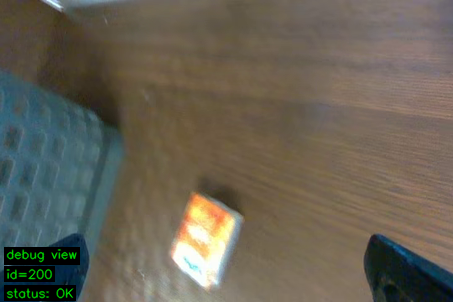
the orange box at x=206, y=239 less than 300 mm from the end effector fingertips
yes
